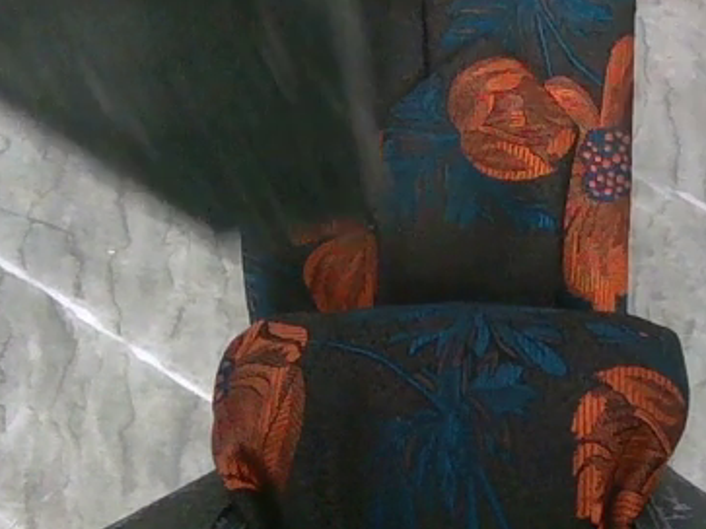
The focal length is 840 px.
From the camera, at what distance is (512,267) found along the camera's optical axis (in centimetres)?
14.7

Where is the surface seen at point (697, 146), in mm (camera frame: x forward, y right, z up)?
(153, 65, 23)

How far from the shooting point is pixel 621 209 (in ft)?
0.489

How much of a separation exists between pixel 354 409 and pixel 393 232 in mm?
55

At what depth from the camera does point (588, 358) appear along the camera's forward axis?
10.3 centimetres

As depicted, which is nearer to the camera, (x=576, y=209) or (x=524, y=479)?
(x=524, y=479)

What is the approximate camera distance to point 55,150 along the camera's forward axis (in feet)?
0.576

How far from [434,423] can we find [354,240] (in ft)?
0.198

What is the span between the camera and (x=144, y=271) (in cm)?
16.9

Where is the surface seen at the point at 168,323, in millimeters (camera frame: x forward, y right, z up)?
(167, -34, -12)

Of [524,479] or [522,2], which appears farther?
[522,2]

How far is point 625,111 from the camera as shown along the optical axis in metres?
0.151

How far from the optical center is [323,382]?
4.16 inches

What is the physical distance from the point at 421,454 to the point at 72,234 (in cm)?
10.0

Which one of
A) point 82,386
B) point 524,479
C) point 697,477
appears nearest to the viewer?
point 524,479

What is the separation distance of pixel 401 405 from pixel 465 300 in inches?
1.93

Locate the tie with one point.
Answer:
[516, 104]

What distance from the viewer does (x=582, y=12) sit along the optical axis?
152 millimetres
